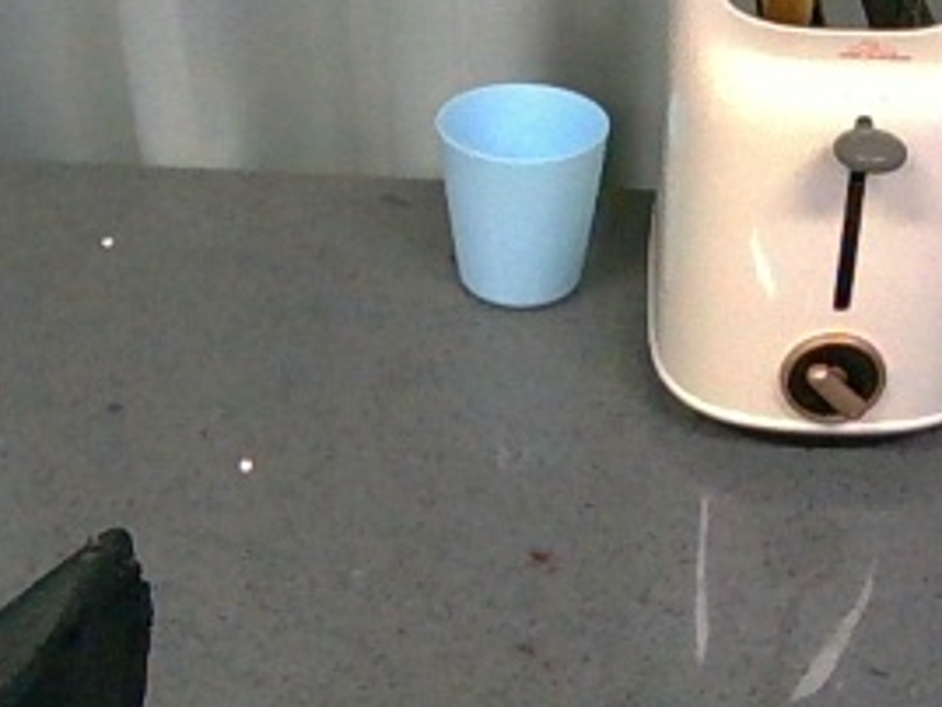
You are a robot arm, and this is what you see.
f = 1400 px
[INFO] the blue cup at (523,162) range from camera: 60.5 centimetres
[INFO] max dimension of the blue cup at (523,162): 10.8 centimetres
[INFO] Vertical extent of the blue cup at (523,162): 8.5 centimetres
